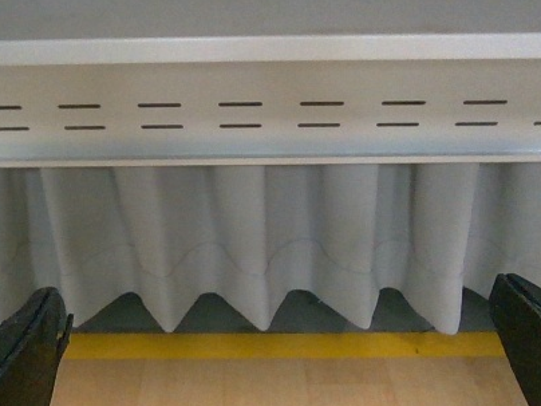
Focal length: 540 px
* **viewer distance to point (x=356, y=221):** 0.75 metres.
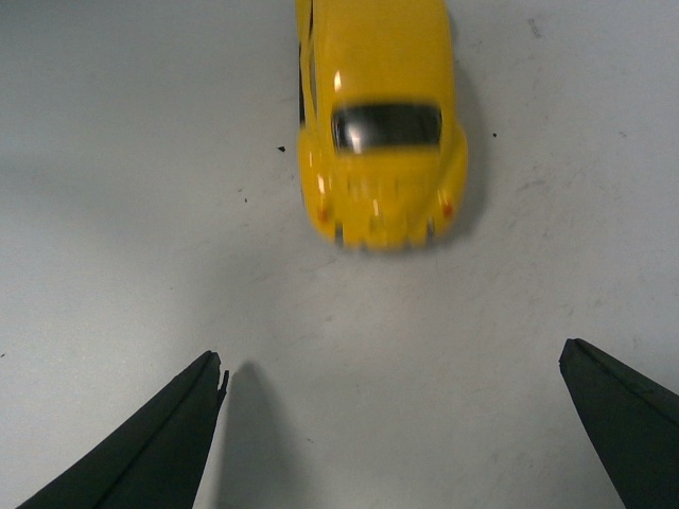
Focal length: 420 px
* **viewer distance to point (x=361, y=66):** 0.10 metres.
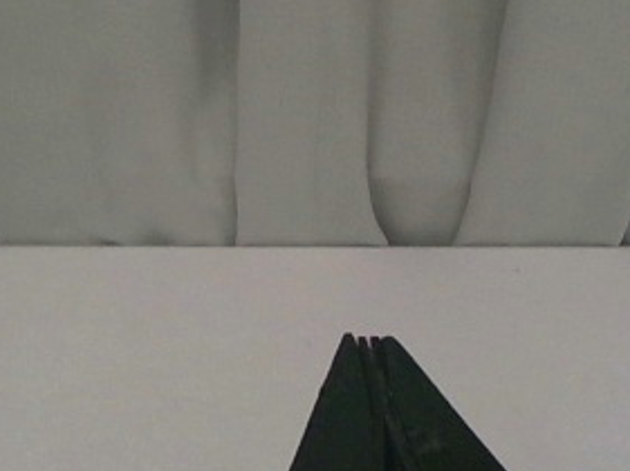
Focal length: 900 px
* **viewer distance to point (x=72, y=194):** 0.50 metres.
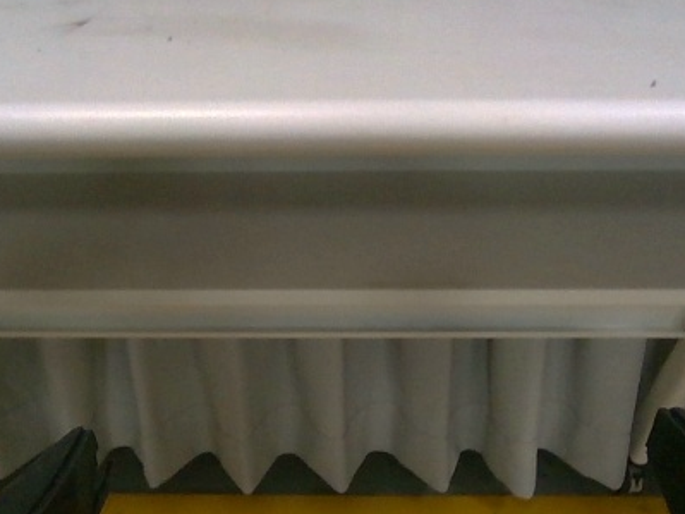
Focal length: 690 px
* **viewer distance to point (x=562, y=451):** 0.89 metres.
